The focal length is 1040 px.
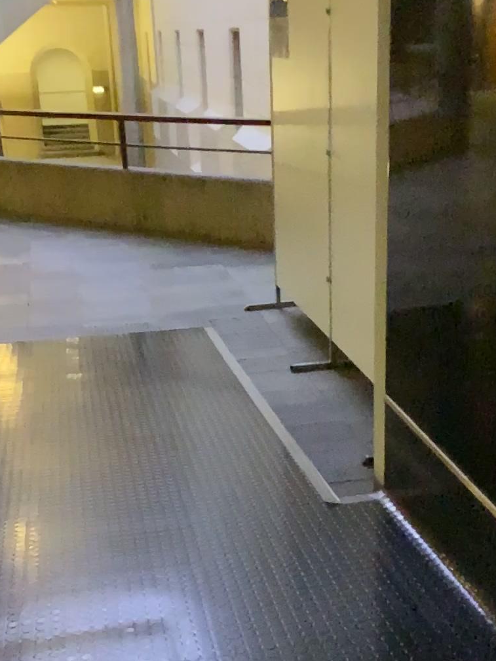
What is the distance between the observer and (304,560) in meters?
2.85

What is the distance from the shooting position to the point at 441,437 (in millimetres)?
2786

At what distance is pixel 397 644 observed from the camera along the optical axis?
2.37 m

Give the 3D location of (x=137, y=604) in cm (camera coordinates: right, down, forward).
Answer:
(-28, 70, 263)

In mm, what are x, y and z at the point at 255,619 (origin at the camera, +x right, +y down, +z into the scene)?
(18, 713, 2525)

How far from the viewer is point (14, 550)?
2.98 metres

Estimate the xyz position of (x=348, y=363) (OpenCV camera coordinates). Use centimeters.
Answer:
(47, 16, 491)

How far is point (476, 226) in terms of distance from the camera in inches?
91.9

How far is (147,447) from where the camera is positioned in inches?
151

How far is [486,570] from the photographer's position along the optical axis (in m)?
2.54

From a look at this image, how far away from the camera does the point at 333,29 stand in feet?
14.4

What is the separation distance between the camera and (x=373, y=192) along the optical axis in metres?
4.46
